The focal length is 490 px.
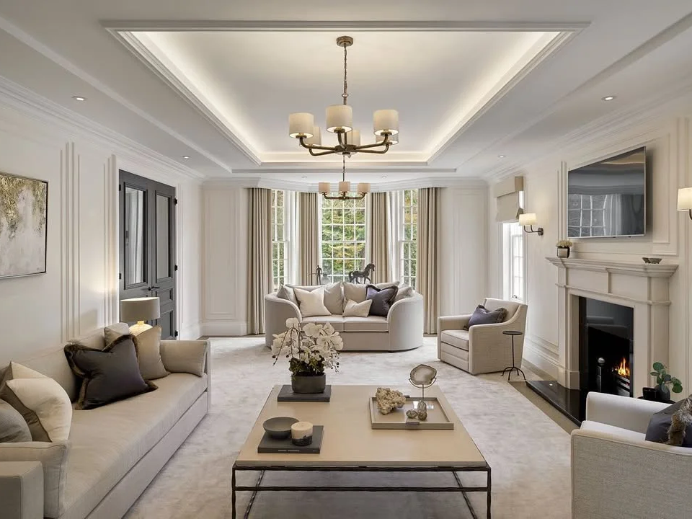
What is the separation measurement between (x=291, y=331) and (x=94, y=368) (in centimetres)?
126

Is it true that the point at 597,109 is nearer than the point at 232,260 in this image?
Yes

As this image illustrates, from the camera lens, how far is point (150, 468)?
9.17 feet

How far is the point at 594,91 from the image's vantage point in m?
3.32

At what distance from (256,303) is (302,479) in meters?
4.93

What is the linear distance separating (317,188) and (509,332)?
4420 mm

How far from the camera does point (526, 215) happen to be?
220 inches

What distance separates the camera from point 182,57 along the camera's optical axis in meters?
3.31

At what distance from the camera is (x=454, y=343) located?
572 centimetres

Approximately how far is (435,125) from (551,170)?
1.35 meters

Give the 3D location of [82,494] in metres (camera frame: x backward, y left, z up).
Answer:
(-2.09, 1.12, -1.00)

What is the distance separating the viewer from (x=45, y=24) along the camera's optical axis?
235 centimetres

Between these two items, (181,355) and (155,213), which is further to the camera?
(155,213)

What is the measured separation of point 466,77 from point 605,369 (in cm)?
287

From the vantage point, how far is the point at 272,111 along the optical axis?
4596 millimetres

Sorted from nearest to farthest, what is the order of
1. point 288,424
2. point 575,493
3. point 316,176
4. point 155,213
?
point 575,493 < point 288,424 < point 155,213 < point 316,176

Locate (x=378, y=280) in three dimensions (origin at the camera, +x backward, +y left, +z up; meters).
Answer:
(-8.43, -0.56, -0.35)

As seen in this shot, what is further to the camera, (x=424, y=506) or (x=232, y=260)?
(x=232, y=260)

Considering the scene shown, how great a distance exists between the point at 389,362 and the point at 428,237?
8.17 ft

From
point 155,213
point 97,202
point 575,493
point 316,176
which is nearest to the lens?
point 575,493

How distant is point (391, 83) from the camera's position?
386cm

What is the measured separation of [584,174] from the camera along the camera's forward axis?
4.47m

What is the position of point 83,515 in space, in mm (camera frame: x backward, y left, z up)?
(-2091, 1112, -1085)
